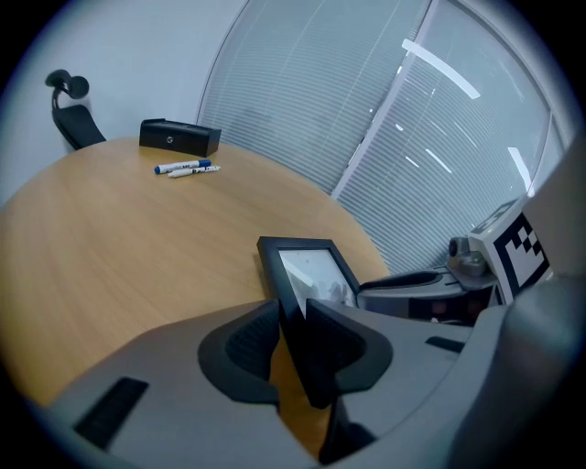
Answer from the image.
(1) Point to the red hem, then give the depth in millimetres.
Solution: No red hem in view, so I can't say.
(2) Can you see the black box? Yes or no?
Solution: Yes.
